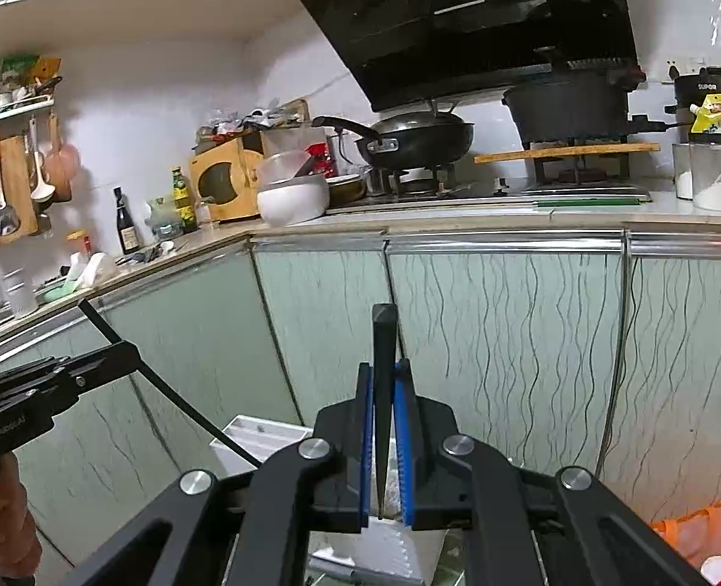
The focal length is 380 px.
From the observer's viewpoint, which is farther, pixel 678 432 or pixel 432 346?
pixel 432 346

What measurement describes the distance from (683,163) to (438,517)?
2.323ft

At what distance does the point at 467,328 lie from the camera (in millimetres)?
695

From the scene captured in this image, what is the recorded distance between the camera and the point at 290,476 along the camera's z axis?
0.228 feet

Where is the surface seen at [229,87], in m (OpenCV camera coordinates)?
(-0.613, -0.934, 1.487)

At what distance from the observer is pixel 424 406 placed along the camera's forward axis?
0.324 feet

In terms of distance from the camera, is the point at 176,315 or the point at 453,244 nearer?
the point at 453,244

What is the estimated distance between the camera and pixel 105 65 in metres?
1.03

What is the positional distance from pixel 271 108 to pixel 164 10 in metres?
0.60

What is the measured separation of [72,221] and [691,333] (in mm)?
1682

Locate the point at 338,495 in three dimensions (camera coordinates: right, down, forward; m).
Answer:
(-0.005, 0.041, 0.070)

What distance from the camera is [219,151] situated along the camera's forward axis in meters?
1.24

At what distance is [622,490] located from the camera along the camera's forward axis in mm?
562

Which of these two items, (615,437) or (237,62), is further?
(237,62)

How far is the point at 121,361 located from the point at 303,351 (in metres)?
0.88

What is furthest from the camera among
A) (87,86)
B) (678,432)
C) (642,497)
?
(87,86)

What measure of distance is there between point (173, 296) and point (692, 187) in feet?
3.63

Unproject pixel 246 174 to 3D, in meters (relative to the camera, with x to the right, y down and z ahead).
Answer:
(-0.389, -0.398, 1.200)

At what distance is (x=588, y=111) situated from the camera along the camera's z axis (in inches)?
23.37

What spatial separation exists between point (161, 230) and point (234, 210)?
304 millimetres

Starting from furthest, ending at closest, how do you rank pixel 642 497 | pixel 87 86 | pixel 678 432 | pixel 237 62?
pixel 237 62, pixel 87 86, pixel 642 497, pixel 678 432

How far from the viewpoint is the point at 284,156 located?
2.974 ft

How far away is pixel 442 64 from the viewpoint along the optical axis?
97.3cm
